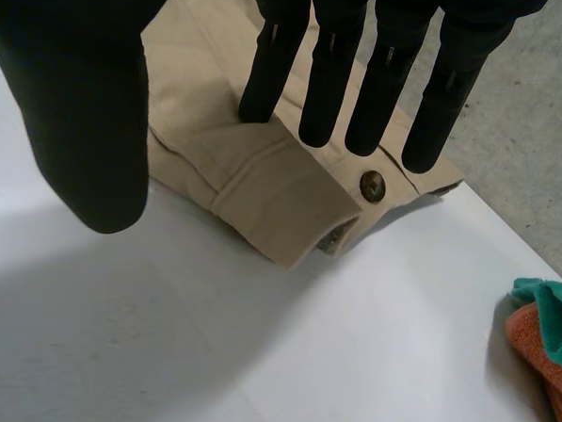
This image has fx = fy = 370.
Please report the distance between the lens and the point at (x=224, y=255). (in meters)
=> About 0.154 meters
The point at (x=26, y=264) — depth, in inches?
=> About 4.3 inches
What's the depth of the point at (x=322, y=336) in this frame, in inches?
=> About 6.2 inches
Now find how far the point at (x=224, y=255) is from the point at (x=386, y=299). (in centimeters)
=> About 9.9 centimeters
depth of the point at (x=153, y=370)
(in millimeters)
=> About 110 millimeters
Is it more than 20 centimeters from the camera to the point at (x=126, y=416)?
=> No
